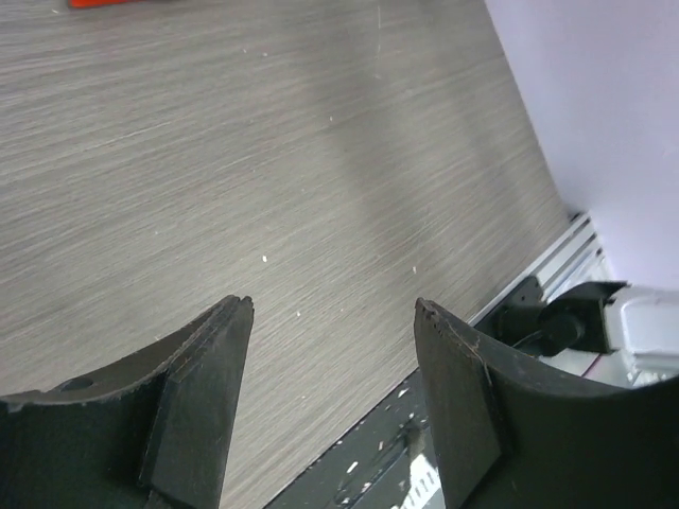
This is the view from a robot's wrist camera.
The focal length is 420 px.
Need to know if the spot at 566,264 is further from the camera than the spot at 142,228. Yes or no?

yes

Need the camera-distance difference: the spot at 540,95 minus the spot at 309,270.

Around 26.7 cm deeper.

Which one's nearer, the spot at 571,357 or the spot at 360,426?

the spot at 360,426

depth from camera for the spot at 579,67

Depth: 62.3 cm.

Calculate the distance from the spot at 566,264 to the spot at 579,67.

30.2 cm or so.

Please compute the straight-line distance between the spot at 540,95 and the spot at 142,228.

roughly 64.5 cm

